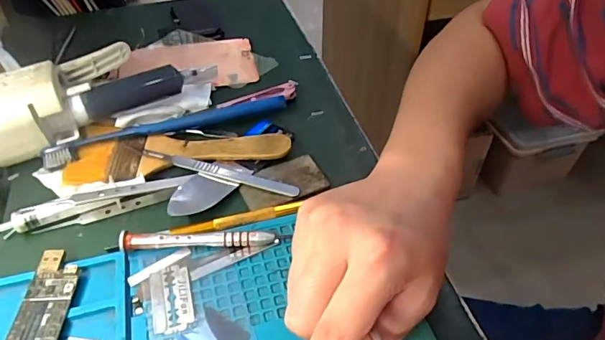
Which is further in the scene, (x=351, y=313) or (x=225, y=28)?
(x=225, y=28)

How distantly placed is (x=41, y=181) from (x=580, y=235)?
1.264 m

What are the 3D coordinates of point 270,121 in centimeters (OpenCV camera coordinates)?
(-2.6, -4.0, 36.9)

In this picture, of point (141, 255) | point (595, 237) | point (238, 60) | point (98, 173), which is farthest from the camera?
point (595, 237)

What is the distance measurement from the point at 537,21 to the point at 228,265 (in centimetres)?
28.5

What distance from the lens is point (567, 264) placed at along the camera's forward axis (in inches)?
44.64

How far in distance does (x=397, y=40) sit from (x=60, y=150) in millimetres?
763

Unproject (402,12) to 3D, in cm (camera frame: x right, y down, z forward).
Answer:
(19.4, -30.8, 87.9)

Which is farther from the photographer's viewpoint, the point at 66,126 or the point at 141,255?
the point at 66,126

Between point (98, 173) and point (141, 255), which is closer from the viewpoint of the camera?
point (141, 255)

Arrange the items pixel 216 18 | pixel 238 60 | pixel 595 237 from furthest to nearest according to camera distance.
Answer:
1. pixel 595 237
2. pixel 216 18
3. pixel 238 60

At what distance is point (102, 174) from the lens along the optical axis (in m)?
0.325

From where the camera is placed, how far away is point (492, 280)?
1.130 meters

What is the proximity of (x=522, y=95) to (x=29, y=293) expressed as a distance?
37.6 centimetres

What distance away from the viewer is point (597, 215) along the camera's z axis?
1.203m

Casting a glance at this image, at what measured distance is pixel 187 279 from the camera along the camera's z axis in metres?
0.268

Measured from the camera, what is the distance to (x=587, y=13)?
30.6cm

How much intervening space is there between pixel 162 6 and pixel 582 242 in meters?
1.161

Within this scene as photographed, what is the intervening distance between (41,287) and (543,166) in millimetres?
1307

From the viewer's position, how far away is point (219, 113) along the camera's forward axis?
35.5 centimetres

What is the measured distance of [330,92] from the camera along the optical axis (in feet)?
1.296

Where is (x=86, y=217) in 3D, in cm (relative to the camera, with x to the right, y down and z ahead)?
(-14.5, 3.2, 30.3)

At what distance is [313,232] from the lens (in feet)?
0.755
